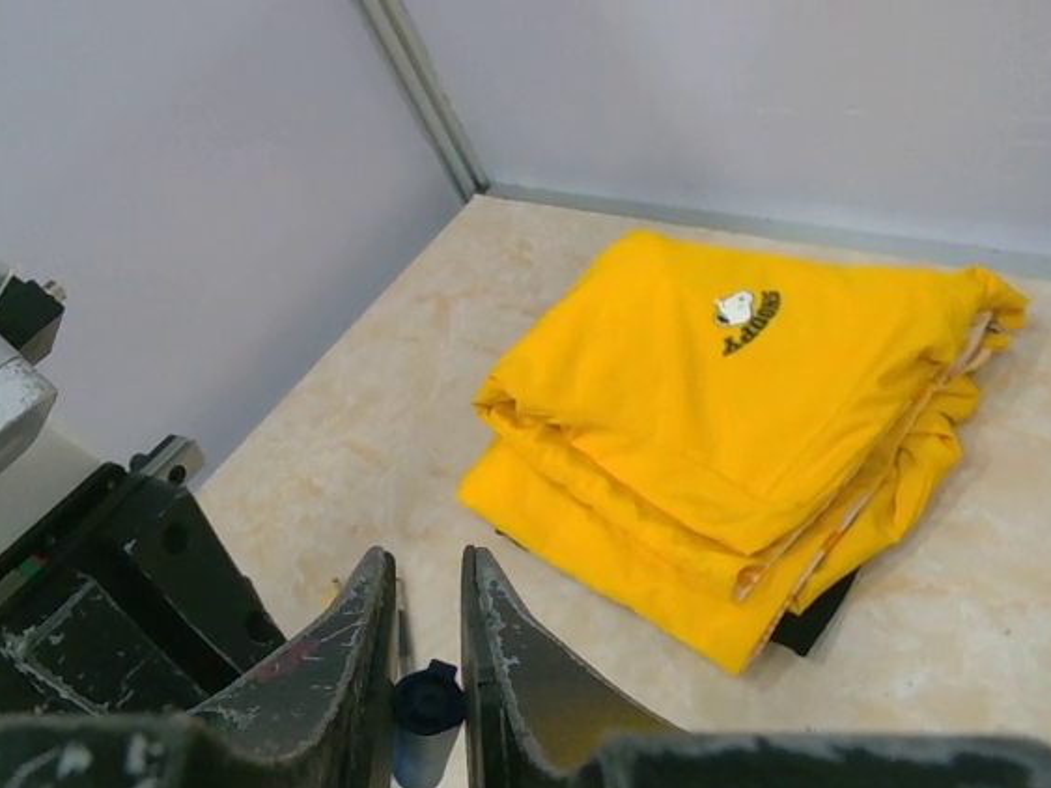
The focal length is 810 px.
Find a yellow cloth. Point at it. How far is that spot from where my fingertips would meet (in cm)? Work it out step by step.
Where the fingertips would meet: at (434, 565), depth ≈ 14.9 cm
Yellow cloth: at (727, 402), depth ≈ 51.4 cm
Ahead = object depth - fingertip depth = 51.4 - 14.9 = 36.5 cm
Right of the fingertips ≈ 17.7 cm
Down from the fingertips ≈ -5.3 cm
Straight-line distance = √(ahead² + right² + down²) = √(36.5² + 17.7² + (-5.3)²) = 40.9 cm
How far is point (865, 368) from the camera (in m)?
0.474
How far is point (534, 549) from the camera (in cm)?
53.3
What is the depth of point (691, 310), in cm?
55.1
